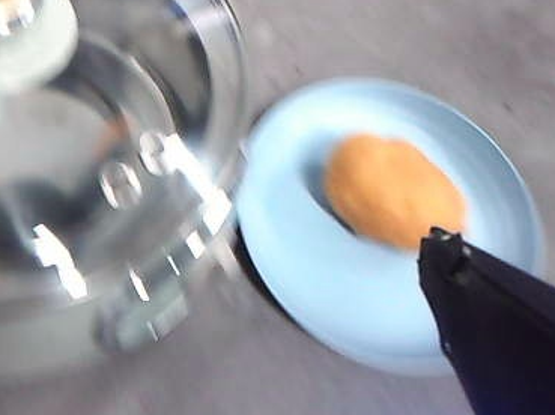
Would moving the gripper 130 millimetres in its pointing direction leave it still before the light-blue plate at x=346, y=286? yes
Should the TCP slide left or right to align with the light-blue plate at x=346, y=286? right
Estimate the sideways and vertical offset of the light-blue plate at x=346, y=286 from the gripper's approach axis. 91 millimetres to the right / 176 millimetres down
